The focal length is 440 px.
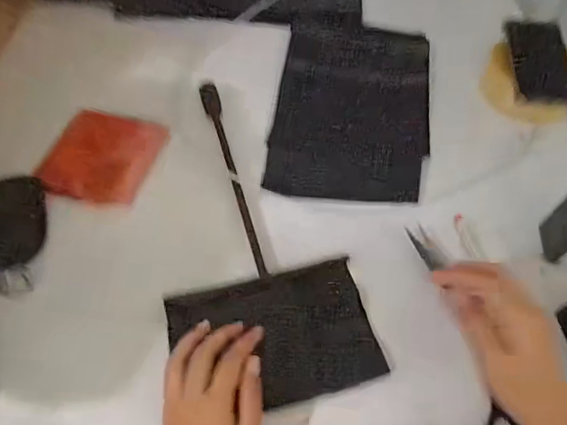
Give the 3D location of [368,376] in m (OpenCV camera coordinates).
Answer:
(0.079, 0.152, 0.402)

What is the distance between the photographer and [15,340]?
0.421 m

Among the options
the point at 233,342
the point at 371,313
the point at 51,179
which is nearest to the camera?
the point at 233,342

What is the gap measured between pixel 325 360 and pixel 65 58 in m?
0.553

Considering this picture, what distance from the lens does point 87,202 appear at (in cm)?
48.9

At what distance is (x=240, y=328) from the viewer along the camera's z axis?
0.380m

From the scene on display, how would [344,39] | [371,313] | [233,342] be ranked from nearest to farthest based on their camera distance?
[233,342] < [371,313] < [344,39]

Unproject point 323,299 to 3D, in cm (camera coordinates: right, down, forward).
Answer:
(4.1, 8.8, 44.3)

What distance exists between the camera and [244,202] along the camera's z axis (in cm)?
49.7

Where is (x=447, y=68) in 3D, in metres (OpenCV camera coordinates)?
(0.239, -0.210, 0.624)

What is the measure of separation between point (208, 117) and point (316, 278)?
0.254 meters

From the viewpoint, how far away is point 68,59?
2.129 ft

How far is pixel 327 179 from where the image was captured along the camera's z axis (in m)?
0.523

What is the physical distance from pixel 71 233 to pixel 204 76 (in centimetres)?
26.8

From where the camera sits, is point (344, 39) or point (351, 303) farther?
point (344, 39)

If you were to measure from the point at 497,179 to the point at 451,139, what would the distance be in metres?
0.079

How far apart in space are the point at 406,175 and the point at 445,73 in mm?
207

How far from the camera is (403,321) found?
42.1 centimetres

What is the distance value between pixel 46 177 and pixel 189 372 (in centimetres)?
29.4

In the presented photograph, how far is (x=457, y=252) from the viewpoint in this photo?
0.455 metres

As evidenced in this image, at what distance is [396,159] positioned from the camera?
0.528m

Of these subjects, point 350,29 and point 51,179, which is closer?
point 51,179

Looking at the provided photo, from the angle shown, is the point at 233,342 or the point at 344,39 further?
the point at 344,39
